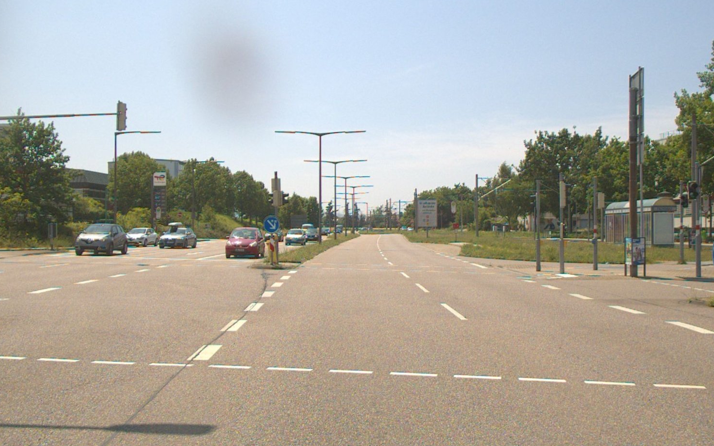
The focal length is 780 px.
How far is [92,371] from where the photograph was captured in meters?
8.35

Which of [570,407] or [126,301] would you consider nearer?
[570,407]

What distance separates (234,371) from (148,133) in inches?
2283

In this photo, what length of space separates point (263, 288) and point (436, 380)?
488 inches

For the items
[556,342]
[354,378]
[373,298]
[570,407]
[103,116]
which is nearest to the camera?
[570,407]

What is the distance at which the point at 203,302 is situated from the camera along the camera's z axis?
16232 millimetres

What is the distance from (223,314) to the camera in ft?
45.7

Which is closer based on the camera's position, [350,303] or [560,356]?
[560,356]

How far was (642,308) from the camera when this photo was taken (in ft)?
51.6

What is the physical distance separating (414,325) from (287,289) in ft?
26.2

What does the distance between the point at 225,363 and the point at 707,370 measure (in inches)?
215

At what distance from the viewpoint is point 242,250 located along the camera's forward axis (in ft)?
128

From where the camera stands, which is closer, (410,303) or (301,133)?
(410,303)

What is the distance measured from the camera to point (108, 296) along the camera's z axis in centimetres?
1712

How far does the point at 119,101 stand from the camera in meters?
33.8

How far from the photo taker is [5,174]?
57328mm

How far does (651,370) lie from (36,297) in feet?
42.4

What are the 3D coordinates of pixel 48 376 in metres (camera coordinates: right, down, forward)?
(-3.19, 1.52, 8.12)

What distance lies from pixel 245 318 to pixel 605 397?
7586 mm

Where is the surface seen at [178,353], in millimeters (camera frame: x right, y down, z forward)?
(-2216, 1542, 9691)

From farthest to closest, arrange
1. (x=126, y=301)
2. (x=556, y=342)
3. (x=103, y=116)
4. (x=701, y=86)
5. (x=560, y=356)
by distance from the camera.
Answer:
(x=701, y=86) > (x=103, y=116) > (x=126, y=301) > (x=556, y=342) > (x=560, y=356)

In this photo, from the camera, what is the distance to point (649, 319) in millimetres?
13514

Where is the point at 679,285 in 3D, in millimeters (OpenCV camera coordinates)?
(9084, 1687, 21765)
